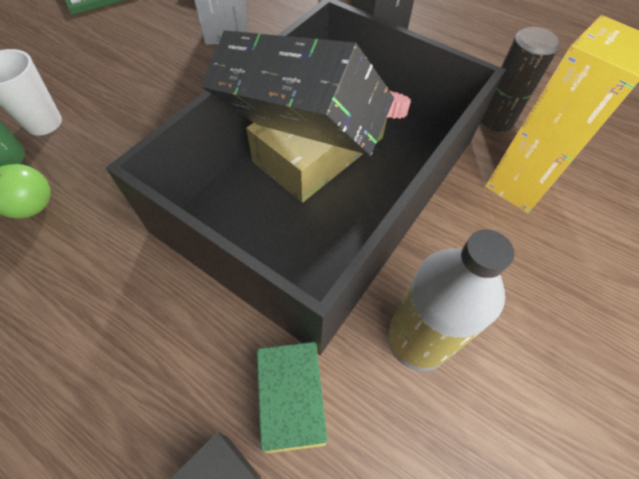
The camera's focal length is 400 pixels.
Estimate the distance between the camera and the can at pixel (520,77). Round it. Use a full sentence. From where the picture was taken, the can at pixel (520,77) is about 51 cm away.
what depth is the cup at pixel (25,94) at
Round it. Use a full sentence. From the look of it, the cup at pixel (25,94) is 51 cm from the camera.
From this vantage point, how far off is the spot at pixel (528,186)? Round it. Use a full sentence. Along the camera's viewing axis, the spot at pixel (528,186) is 49 cm out.
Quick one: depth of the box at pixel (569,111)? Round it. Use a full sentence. The box at pixel (569,111) is at a depth of 40 cm.
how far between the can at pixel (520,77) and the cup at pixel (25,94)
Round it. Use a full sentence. From the can at pixel (520,77) to the cup at pixel (25,94) it is 63 cm.
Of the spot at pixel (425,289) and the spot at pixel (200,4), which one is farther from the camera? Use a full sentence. Comparing the spot at pixel (200,4) with the spot at pixel (425,289), the object at greater depth is the spot at pixel (200,4).
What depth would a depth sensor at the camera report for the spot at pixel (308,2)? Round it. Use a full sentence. Looking through the camera, the spot at pixel (308,2) is about 75 cm away.
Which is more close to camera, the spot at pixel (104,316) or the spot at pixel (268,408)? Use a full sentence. Of the spot at pixel (104,316) and the spot at pixel (268,408), the shallower in depth is the spot at pixel (268,408).
